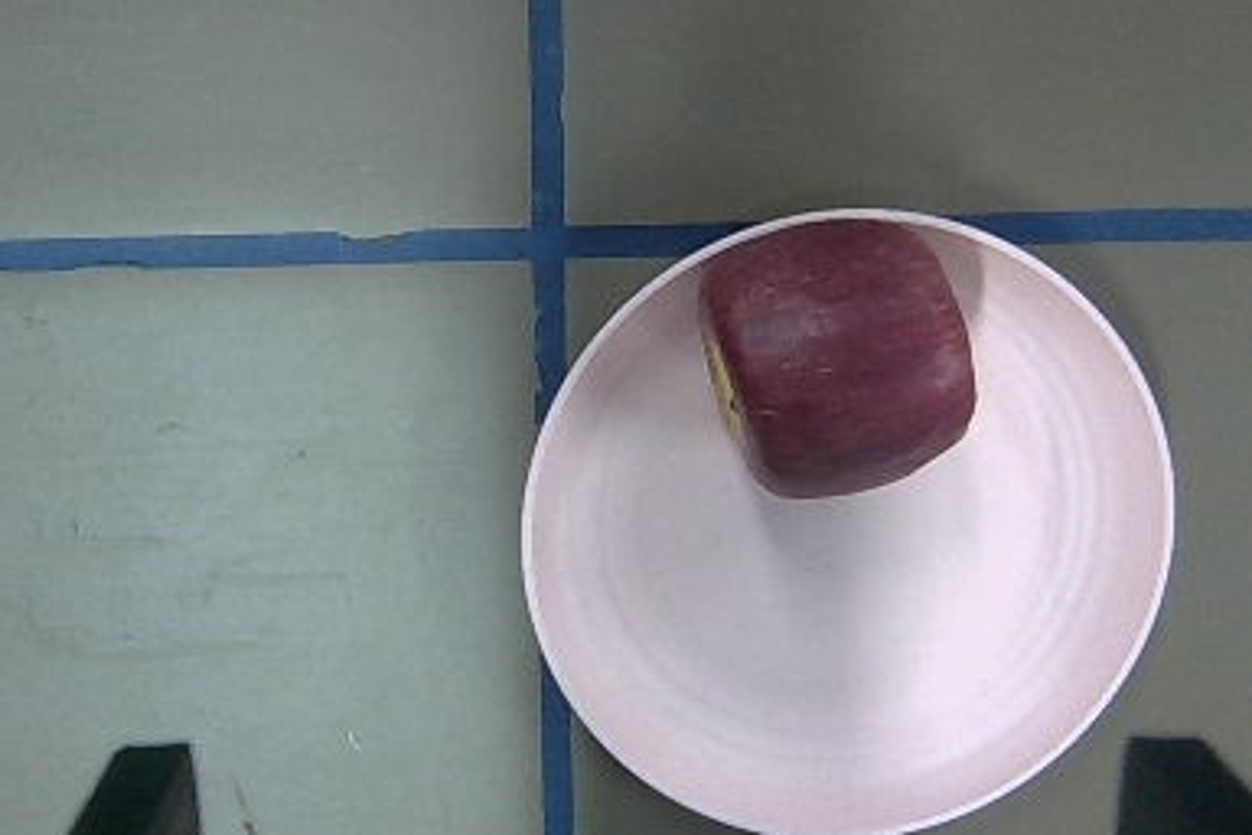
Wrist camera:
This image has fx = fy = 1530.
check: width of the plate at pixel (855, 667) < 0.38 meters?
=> yes
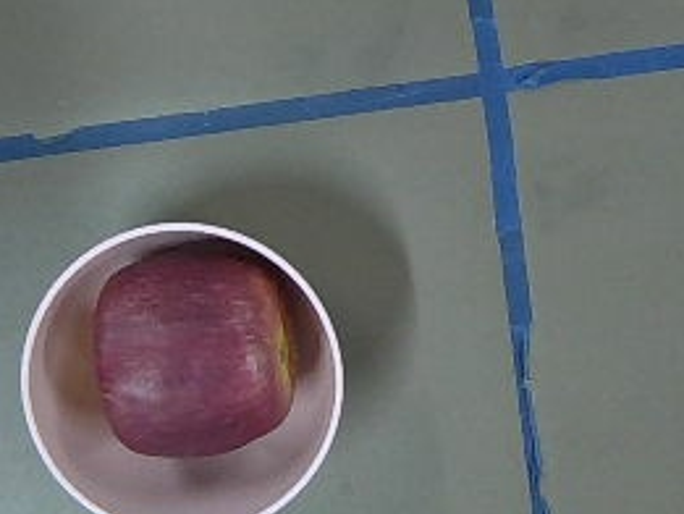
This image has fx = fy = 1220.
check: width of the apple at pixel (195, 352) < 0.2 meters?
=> yes
